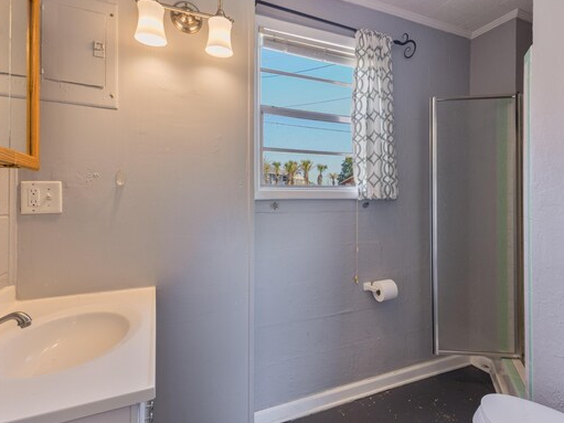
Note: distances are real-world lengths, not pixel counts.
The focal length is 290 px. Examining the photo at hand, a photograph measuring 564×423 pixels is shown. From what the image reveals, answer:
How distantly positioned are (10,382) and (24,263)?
2.13 ft

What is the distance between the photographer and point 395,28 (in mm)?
1797

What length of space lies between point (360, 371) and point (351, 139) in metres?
1.43

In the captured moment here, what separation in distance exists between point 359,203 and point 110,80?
139cm

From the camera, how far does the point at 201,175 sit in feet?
4.22

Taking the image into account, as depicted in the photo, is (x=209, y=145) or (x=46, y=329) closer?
(x=46, y=329)

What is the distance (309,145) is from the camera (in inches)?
66.8

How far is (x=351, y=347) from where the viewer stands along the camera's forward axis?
5.79 ft

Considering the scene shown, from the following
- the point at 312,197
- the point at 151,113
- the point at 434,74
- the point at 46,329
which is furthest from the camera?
the point at 434,74

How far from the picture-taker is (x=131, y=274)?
1194mm

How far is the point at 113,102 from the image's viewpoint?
1.15 meters

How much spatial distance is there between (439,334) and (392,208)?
868 mm

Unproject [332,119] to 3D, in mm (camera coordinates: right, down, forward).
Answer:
(314, -564, 1737)

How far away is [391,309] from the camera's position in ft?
6.10

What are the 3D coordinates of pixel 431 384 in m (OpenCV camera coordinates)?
(0.97, 1.12, 1.88)

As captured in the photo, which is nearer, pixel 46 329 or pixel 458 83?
pixel 46 329

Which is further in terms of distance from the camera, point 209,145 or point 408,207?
point 408,207

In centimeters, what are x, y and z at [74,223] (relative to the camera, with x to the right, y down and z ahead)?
(-79, 4, 112)

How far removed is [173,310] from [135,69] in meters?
1.02

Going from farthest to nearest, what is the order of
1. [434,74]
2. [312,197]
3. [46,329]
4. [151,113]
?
[434,74] → [312,197] → [151,113] → [46,329]

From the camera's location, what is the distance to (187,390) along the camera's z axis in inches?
51.3

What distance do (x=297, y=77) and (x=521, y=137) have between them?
142cm

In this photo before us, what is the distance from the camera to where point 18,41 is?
93cm
